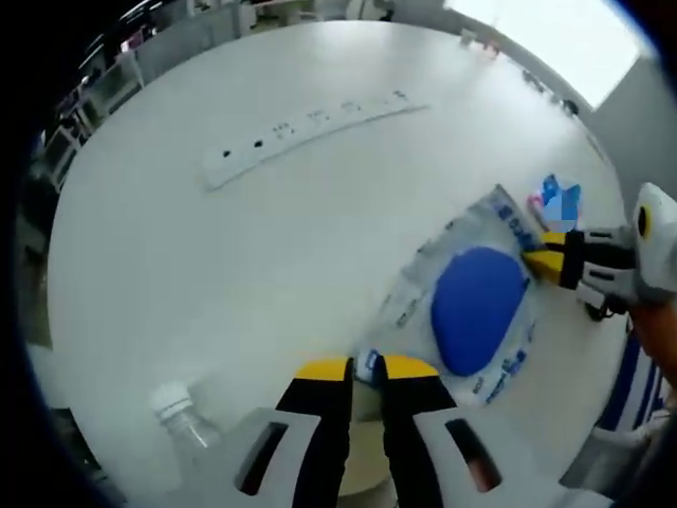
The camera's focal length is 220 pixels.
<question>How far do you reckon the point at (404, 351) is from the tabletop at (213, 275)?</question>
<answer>approx. 146 mm</answer>
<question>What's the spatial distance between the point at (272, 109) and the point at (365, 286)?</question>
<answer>approx. 227 mm</answer>
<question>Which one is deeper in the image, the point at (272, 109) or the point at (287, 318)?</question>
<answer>the point at (272, 109)</answer>
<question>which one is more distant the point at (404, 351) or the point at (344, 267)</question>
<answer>the point at (344, 267)</answer>
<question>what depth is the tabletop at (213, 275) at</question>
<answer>approx. 142 mm</answer>
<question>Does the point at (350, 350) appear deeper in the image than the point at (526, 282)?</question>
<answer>no</answer>
